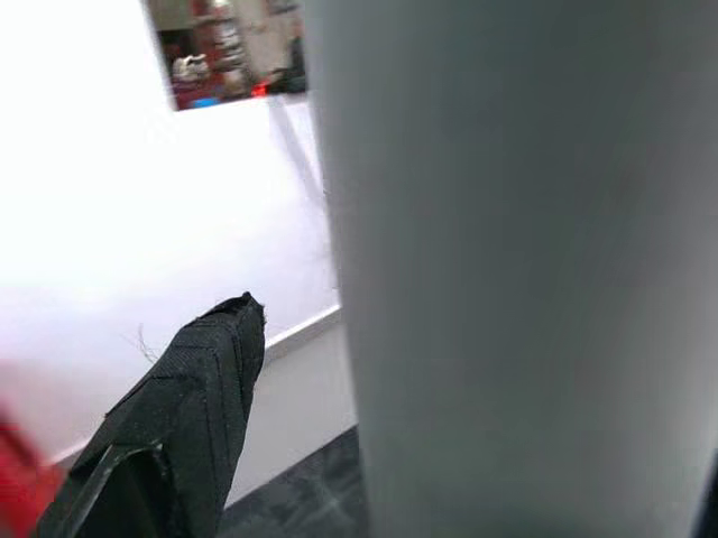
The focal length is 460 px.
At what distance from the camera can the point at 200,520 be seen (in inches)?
2.67

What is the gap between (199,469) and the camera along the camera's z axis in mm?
69

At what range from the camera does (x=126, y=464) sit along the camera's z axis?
0.061 metres

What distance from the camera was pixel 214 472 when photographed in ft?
0.239

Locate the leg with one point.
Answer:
(516, 269)

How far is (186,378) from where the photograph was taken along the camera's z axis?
0.234ft
